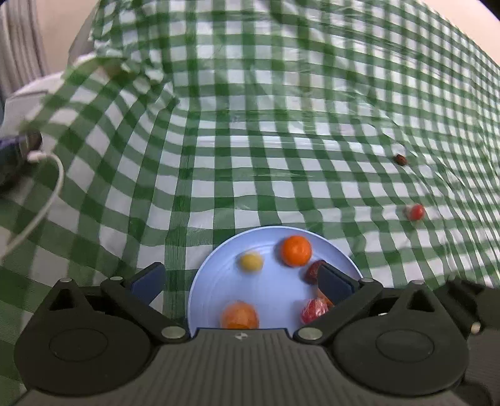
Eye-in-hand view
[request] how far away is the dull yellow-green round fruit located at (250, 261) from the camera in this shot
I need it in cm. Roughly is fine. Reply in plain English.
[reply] Along the camera's viewing axis, the dull yellow-green round fruit located at (250, 261) is 25 centimeters out.
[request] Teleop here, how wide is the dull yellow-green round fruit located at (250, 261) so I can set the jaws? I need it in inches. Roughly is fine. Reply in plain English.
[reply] The real-world width of the dull yellow-green round fruit located at (250, 261) is close to 1 inch.
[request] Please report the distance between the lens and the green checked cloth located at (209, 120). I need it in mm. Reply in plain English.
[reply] Looking through the camera, the green checked cloth located at (209, 120) is about 453 millimeters away.
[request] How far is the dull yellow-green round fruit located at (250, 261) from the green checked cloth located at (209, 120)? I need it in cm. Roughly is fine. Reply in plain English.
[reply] The Euclidean distance from the dull yellow-green round fruit located at (250, 261) to the green checked cloth located at (209, 120) measures 32 centimeters.
